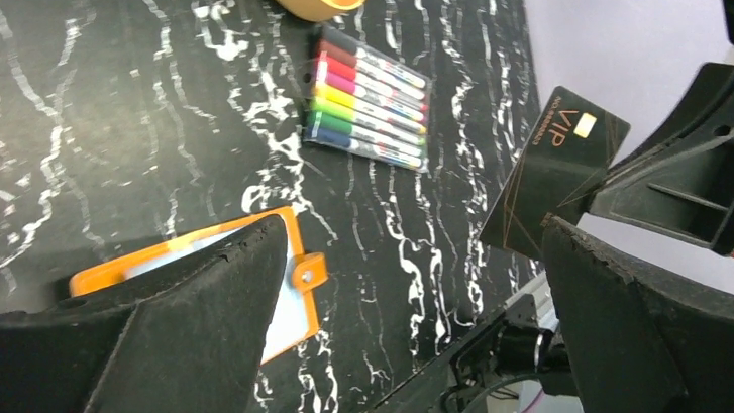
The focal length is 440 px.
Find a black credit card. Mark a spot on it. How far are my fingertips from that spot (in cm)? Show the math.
Where the fingertips would meet: pixel (413, 227), depth ~ 14.9 cm
Black credit card: pixel (578, 135), depth ~ 21.4 cm
Ahead = object depth - fingertip depth = 21.4 - 14.9 = 6.5 cm
Right of the fingertips ~ 8.0 cm
Down from the fingertips ~ -3.7 cm
Distance = sqrt(ahead**2 + right**2 + down**2) = sqrt(6.5**2 + 8.0**2 + (-3.7)**2) = 11.0 cm
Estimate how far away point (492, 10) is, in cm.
62.5
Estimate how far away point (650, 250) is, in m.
0.69
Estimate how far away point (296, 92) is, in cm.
35.5
